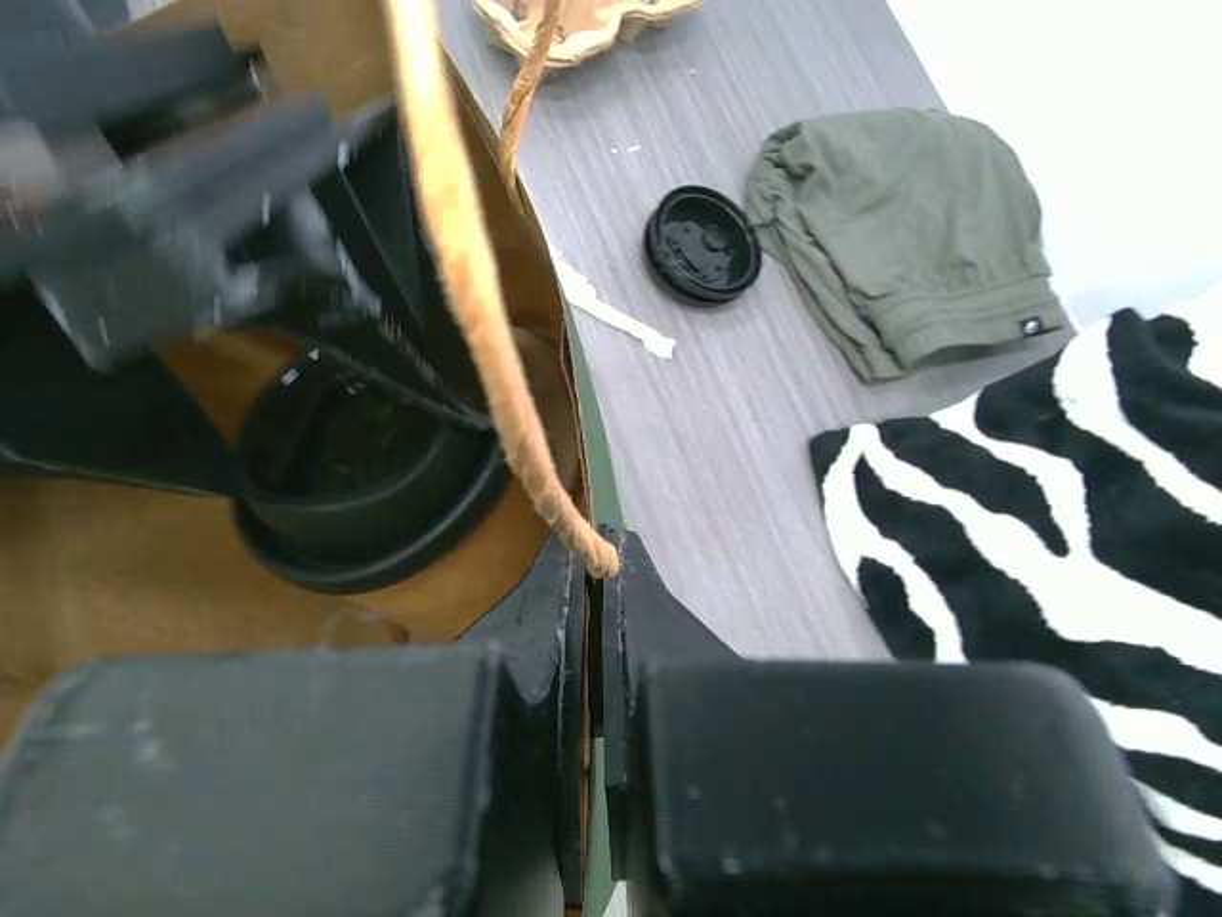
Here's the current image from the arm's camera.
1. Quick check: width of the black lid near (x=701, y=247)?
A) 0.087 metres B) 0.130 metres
A)
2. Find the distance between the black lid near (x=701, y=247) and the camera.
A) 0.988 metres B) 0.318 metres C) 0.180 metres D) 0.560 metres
D)
